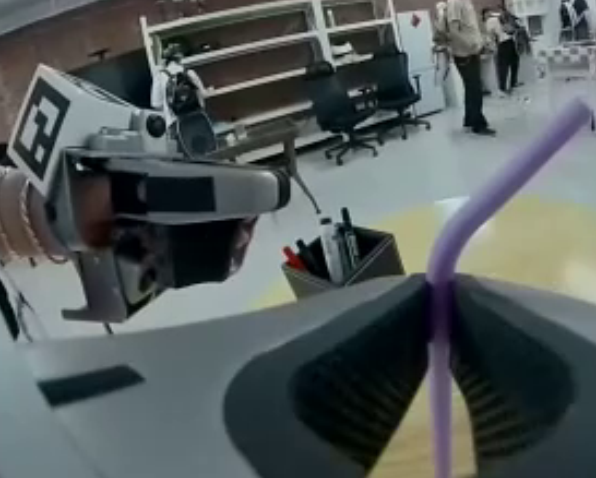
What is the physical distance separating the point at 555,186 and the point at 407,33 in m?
3.21

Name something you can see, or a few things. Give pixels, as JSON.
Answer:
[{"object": "thin purple bendy plastic straw", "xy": [439, 311]}]

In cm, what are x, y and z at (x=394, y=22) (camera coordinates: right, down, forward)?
(107.1, -274.3, 352.8)

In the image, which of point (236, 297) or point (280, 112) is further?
point (280, 112)

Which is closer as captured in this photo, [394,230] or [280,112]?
[394,230]

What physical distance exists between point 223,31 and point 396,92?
242.6 centimetres

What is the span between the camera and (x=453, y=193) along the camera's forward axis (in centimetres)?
215.3

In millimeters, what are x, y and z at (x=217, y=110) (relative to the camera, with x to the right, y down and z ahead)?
(-1109, -1554, 4252)

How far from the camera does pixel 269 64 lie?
4.11 m

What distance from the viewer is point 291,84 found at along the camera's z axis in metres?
4.19

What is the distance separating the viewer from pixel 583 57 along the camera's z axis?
1.62 m

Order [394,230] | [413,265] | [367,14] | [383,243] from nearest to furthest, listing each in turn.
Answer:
1. [383,243]
2. [413,265]
3. [394,230]
4. [367,14]

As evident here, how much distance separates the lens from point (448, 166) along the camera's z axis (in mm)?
2528

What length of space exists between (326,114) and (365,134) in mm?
745

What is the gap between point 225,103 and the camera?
4.23 meters

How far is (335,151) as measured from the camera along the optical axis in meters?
3.74

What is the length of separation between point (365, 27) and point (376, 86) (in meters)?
0.98

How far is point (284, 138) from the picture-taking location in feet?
7.67
